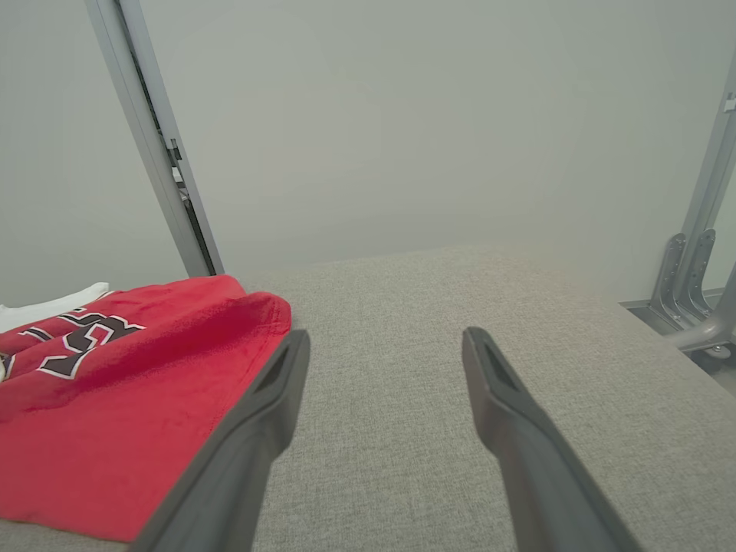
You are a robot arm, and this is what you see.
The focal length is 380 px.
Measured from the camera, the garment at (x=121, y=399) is 260 millimeters away.
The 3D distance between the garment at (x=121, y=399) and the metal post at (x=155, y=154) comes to 551 millimeters.
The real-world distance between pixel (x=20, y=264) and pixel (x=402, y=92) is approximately 793 millimeters.
